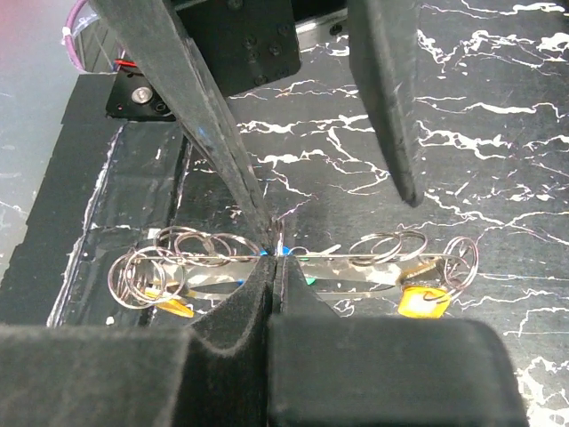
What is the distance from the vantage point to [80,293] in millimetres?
304

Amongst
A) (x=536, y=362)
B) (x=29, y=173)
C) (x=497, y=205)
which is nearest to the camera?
(x=536, y=362)

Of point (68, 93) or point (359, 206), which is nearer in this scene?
point (359, 206)

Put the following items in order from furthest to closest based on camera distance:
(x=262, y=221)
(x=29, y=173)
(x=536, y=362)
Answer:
(x=29, y=173) > (x=536, y=362) > (x=262, y=221)

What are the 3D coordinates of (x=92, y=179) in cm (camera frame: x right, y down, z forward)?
(-17.0, -3.0, 34.6)

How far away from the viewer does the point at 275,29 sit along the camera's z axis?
0.494ft

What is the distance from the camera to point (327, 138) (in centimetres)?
35.0

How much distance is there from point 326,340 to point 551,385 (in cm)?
30.0

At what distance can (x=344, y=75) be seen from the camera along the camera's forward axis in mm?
381

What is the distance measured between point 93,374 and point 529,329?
0.311 metres

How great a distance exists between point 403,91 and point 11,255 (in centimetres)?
33.6

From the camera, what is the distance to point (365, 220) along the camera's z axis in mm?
312

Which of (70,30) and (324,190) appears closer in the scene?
(324,190)

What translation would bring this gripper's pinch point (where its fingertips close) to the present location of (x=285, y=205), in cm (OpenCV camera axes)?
(0.4, -2.5, 17.4)

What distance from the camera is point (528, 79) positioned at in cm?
36.3

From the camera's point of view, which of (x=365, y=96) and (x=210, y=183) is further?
(x=210, y=183)

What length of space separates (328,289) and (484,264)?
122 millimetres

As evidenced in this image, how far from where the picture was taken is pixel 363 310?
28.1cm

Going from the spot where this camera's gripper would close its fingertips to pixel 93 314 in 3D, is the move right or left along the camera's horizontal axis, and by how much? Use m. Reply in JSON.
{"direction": "left", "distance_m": 0.143}

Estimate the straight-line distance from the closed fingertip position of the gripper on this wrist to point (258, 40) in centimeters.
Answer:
8.7

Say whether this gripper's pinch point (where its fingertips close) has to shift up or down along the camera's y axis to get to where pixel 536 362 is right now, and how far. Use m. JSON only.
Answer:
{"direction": "down", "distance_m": 0.084}

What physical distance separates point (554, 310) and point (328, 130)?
230 mm

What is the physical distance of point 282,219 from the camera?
317 mm

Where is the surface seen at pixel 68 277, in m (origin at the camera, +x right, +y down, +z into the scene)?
(-0.171, 0.051, 0.308)

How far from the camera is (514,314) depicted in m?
0.272

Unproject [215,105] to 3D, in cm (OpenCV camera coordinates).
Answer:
(-2.2, -3.4, 12.2)

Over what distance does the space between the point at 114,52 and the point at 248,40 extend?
333 millimetres
